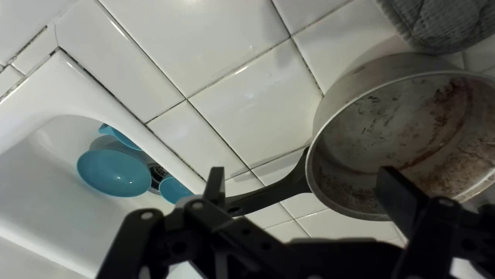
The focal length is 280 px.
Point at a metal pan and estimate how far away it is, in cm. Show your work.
Location: (404, 116)
Edge pixels: (360, 66), (360, 218)
Span in the image = 218 - 66 = 152 px
Physical span ≈ 14.1 cm
Distance = focal length * physical span / span in the image = 280 * 14.1 / 152 = 26.0 cm
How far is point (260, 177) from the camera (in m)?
0.335
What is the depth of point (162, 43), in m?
0.234
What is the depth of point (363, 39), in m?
0.225
